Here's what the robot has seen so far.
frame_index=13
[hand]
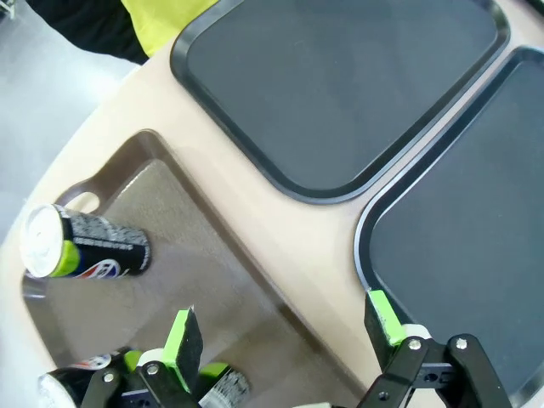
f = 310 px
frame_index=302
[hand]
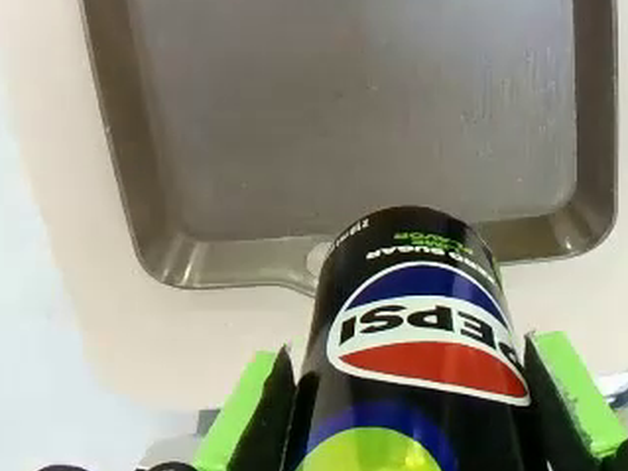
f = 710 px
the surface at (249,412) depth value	12.3 centimeters
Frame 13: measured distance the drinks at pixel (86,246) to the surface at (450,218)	28.5 centimeters
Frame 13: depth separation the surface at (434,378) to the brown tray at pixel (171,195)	18.9 centimeters
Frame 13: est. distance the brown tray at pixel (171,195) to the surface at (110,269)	9.1 centimeters
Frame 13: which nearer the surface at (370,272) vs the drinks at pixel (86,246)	the drinks at pixel (86,246)
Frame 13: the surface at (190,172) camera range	27.6 centimeters
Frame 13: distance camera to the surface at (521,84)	22.8 centimeters
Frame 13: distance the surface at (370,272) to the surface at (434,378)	15.4 centimeters
